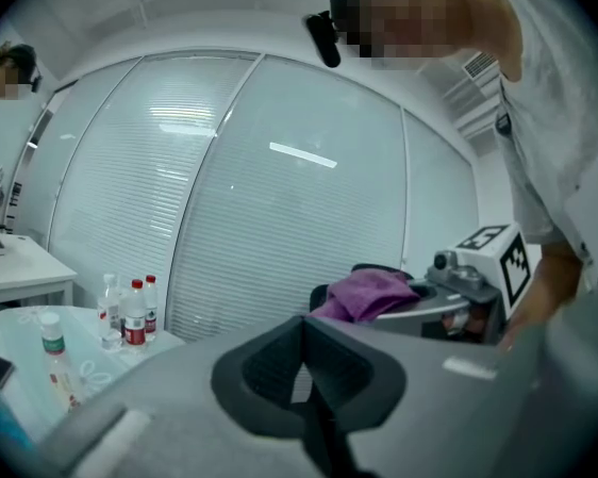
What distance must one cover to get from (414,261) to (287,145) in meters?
1.019

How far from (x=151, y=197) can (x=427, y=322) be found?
96.9 cm

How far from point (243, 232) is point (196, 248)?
222 millimetres

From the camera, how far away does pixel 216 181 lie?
67.7 centimetres

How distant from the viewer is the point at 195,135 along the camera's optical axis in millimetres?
661

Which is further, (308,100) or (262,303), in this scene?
(308,100)

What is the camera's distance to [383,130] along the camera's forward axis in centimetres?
93.7

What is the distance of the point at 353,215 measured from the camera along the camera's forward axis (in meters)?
0.812

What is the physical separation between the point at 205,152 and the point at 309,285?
2.698 feet

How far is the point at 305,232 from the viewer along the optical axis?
2.459 ft

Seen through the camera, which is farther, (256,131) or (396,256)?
(396,256)

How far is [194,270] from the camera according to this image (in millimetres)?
617

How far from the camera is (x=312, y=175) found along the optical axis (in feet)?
2.571

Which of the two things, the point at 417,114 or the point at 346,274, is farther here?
the point at 417,114

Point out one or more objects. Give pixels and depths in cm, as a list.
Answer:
- cloth (369, 292): 12.3 cm

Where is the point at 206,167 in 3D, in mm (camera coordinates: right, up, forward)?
(-443, 345, 670)

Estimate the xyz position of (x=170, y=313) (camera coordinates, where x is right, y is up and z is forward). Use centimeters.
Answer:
(-57.0, -33.7, 56.4)

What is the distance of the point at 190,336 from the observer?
22.60 inches
